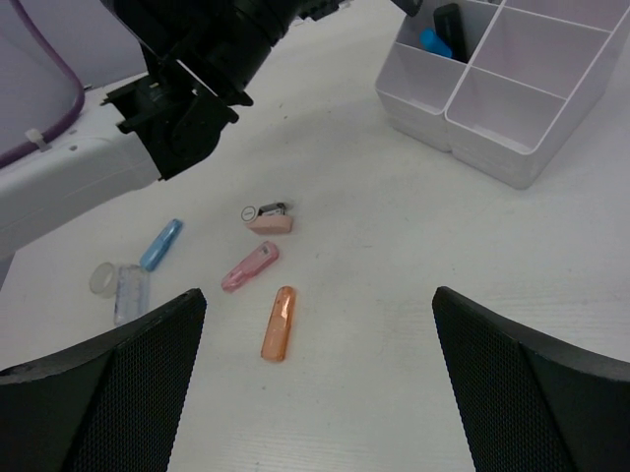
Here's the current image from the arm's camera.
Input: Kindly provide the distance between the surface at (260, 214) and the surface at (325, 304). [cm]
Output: Around 14.6 cm, point to point.
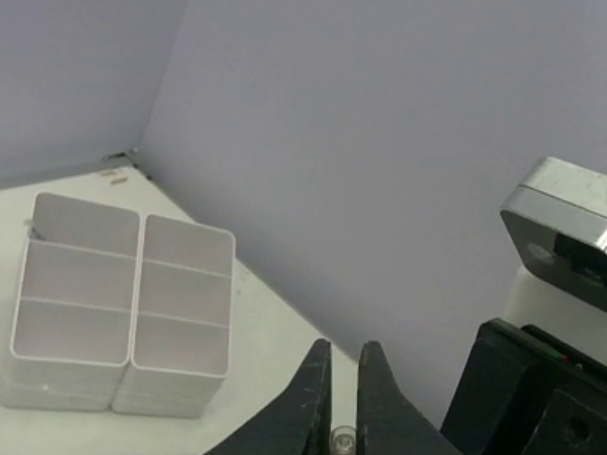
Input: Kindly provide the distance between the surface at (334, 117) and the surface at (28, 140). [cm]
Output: Around 38.8 cm, point to point.
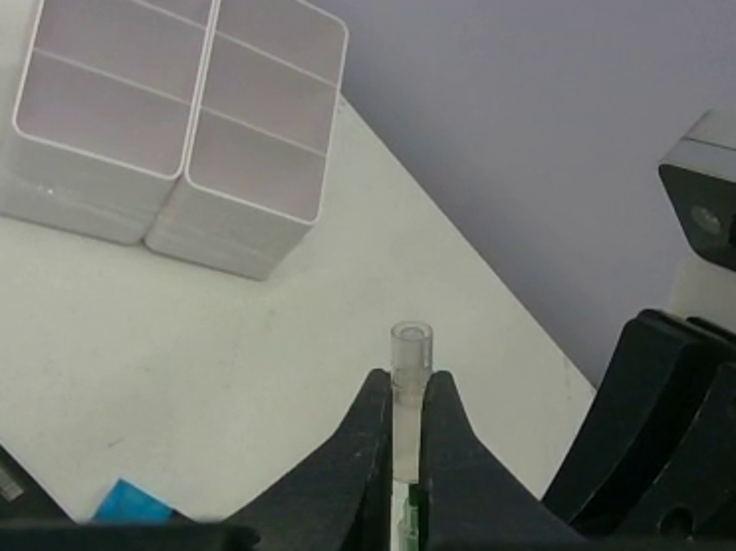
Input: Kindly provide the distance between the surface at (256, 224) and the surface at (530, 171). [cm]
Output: Around 32.0 cm, point to point.
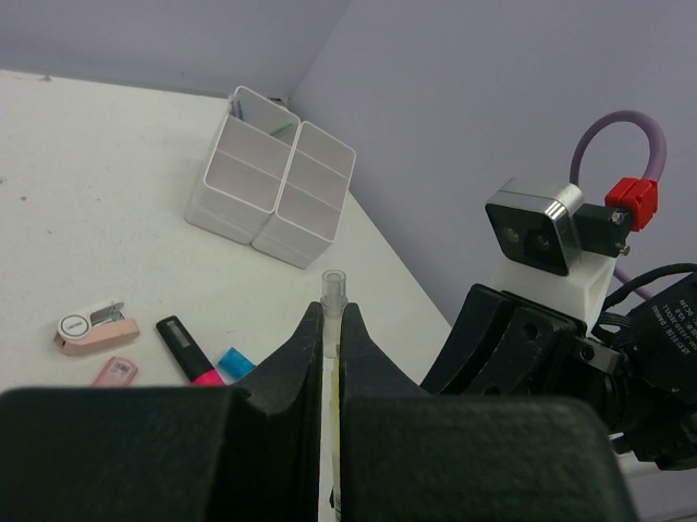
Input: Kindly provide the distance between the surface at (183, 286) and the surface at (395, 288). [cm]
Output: Around 36.7 cm, point to point.
